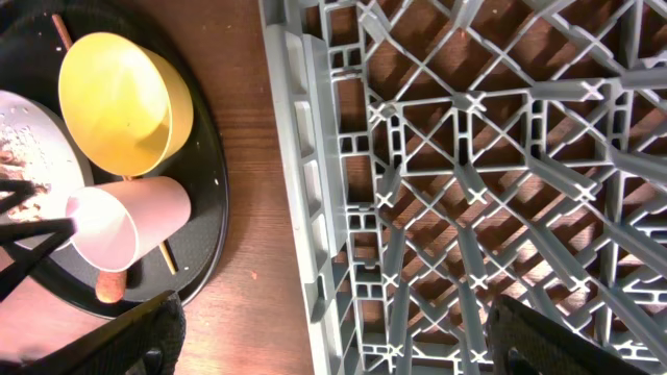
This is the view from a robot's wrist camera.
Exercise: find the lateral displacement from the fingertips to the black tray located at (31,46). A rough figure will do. left: 32 centimeters
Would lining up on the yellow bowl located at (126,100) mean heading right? nope
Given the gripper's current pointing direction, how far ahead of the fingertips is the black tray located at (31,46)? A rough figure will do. 31 centimeters
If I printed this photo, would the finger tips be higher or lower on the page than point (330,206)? lower
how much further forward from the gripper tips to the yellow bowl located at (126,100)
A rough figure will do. 27 centimeters
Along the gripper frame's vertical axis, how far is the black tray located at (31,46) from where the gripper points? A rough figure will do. up: 6 centimeters
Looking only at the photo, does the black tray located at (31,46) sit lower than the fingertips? nope
